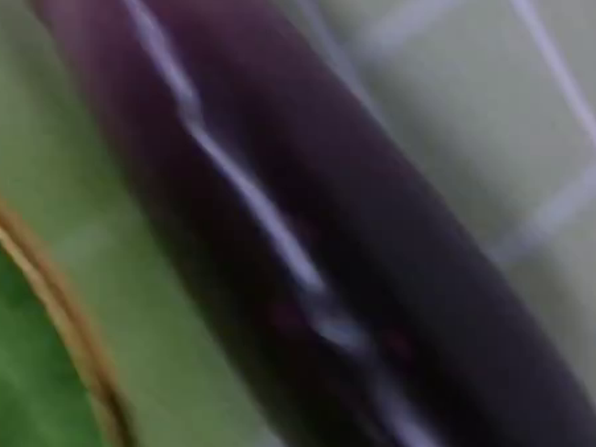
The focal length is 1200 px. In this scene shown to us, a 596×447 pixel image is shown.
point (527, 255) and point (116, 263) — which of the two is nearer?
point (116, 263)

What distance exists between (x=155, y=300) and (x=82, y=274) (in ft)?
0.045

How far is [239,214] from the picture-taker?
174 mm

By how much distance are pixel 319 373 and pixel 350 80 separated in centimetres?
7.0

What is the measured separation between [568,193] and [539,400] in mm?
76

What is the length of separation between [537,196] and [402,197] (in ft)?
0.232

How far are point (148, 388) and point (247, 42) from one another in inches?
2.45

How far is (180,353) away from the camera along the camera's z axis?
0.206 m

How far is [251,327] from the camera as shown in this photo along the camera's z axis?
17.9 centimetres

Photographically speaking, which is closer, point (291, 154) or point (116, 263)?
point (291, 154)

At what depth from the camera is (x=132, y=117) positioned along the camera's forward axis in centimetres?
17.8

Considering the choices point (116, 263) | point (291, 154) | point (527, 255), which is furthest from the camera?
point (527, 255)

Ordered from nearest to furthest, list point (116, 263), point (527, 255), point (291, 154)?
1. point (291, 154)
2. point (116, 263)
3. point (527, 255)

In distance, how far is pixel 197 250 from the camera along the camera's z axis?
0.180 meters

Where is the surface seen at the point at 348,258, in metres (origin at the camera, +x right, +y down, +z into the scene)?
(0.007, 0.005, 0.174)

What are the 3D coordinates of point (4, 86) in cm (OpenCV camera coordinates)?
(-4.6, -2.1, 18.8)

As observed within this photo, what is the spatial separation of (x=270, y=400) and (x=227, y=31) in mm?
56

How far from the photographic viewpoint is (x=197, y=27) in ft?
0.576

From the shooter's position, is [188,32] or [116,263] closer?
[188,32]

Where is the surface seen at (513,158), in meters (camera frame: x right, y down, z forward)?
(0.043, -0.013, 0.243)

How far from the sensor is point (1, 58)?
0.188 m

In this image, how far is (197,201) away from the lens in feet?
0.578

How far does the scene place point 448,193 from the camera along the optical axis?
0.764 feet
